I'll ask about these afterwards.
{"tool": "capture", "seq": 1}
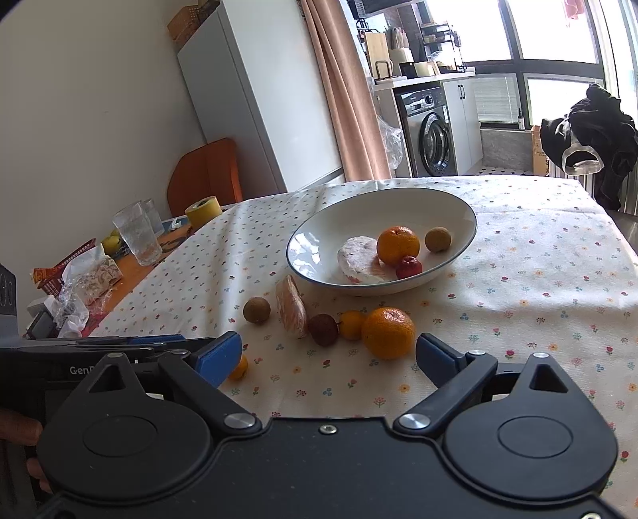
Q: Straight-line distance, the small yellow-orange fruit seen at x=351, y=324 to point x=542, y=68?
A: 2.763 metres.
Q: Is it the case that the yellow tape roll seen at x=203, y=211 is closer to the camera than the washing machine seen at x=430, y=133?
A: Yep.
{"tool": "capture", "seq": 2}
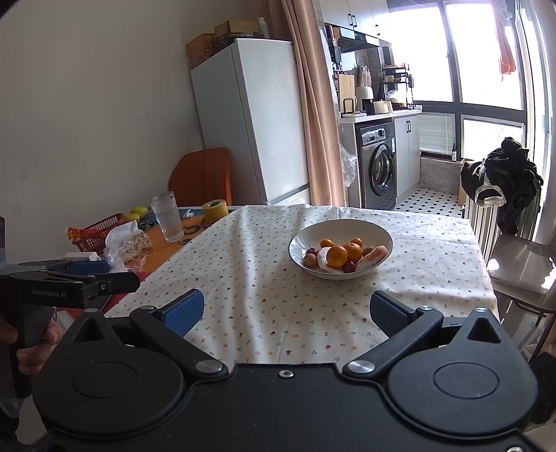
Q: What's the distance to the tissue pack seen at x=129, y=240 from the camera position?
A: 0.651 metres.
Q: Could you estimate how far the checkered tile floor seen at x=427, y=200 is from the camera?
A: 2.386 metres.
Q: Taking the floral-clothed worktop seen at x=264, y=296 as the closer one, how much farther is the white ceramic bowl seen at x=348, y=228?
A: 0.118 metres.
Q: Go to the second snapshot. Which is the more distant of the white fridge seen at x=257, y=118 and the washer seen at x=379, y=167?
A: The washer.
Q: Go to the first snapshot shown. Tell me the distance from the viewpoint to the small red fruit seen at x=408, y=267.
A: 0.264 metres.
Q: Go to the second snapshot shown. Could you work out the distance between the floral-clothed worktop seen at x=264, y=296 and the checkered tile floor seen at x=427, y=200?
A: 2.487 metres.
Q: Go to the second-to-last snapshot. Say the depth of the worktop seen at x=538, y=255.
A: 0.248 metres.
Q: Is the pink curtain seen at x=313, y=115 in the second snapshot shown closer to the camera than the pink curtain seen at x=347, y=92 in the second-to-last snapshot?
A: Nope.
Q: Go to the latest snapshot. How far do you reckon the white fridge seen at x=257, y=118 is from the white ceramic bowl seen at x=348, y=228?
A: 0.850 metres.
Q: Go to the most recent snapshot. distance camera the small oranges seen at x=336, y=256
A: 0.449 metres.
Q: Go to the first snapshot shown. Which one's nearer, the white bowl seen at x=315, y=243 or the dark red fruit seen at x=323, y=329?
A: The dark red fruit.
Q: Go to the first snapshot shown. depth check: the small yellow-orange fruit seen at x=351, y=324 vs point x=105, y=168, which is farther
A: Point x=105, y=168.
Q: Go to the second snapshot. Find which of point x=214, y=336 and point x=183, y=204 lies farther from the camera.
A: Point x=183, y=204.
